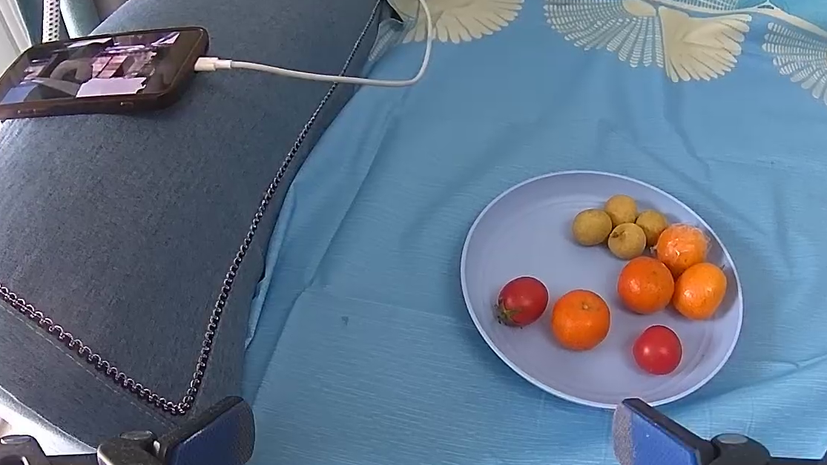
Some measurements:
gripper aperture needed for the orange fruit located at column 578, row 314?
approx. 3.6 cm
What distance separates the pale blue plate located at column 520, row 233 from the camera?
approx. 38.7 cm
